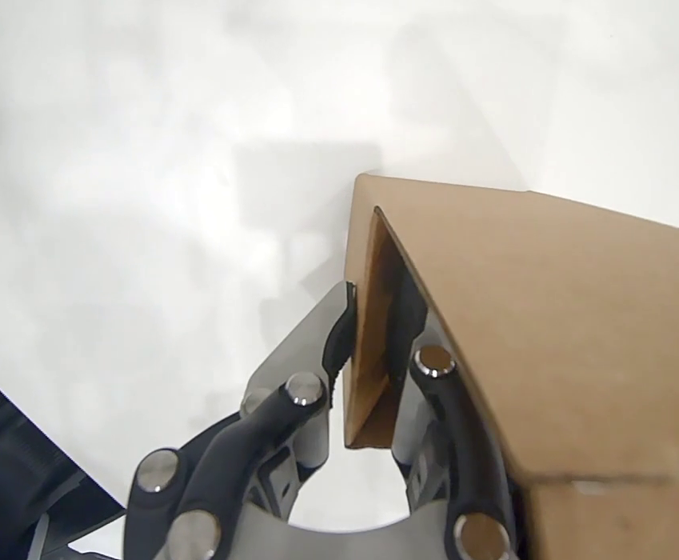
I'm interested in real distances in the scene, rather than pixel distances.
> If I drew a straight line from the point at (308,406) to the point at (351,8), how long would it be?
15.7 cm.
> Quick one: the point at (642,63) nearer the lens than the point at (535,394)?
Nope.
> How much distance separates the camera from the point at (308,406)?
8.3 cm.
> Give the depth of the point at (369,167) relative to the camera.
17.7 cm.
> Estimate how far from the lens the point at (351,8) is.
15.5 cm.
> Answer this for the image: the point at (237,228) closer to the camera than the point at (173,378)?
Yep.
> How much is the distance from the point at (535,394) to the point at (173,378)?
20.8 cm.
